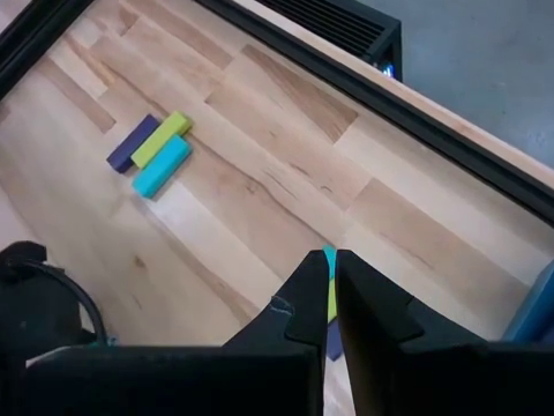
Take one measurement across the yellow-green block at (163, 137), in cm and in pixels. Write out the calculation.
True span ≈ 7.7 cm
Edge pixels: (136, 165), (184, 117)
Span in the image = √((184 − 136)² + (165 − 117)²) = 68 px
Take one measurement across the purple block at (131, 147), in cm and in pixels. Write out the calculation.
True span ≈ 7.4 cm
Edge pixels: (113, 168), (156, 120)
Span in the image = √((156 − 113)² + (168 − 120)²) = 64 px
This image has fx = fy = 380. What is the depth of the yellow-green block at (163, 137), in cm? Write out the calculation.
Depth = focal length × true span / span in the image = 380 × 7.7 / 68 = 43.0 cm
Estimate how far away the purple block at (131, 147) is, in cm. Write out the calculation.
Depth = focal length × true span / span in the image = 380 × 7.4 / 64 = 43.9 cm
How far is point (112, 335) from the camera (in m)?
0.39
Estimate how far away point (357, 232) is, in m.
0.35
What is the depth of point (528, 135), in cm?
115.2
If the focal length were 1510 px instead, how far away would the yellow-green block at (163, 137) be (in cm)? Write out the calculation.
Depth = focal length × true span / span in the image = 1510 × 7.7 / 68 = 171.0 cm
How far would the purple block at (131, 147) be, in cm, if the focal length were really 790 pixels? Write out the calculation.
Depth = focal length × true span / span in the image = 790 × 7.4 / 64 = 91.3 cm
